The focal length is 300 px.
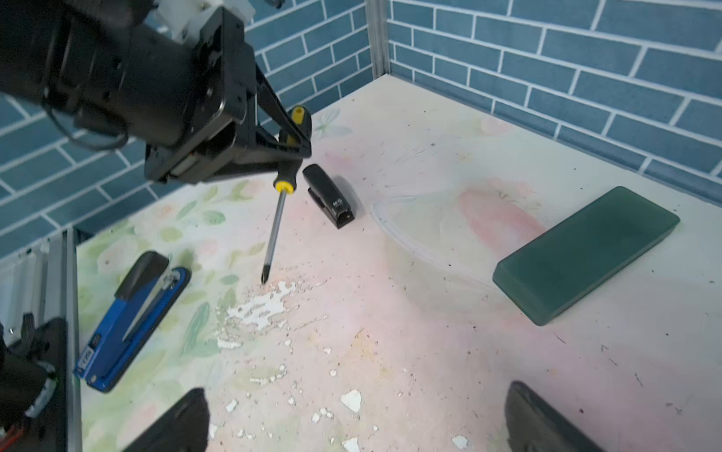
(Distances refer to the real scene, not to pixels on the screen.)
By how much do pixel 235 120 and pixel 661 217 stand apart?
43.8cm

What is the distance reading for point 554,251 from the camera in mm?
331

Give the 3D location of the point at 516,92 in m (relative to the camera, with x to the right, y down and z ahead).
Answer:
(0.274, -0.220, 0.538)

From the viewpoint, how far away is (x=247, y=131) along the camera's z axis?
0.564ft

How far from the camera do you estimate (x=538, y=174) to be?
17.56 inches

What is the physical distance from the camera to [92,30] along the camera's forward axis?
0.119 m

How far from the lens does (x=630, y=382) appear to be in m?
0.270

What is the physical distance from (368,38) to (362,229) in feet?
1.640

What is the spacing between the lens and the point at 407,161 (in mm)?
511

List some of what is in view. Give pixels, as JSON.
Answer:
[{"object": "screwdriver", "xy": [277, 222]}]

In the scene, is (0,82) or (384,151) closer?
(0,82)

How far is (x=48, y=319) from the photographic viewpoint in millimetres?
421

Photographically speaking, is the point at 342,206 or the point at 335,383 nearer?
the point at 335,383

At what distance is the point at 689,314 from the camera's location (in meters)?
0.298

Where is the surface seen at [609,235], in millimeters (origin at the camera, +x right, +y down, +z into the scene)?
(270, 9, 334)

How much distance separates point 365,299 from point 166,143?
260mm

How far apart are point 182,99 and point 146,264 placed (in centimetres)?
30.7

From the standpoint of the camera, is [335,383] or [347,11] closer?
[335,383]
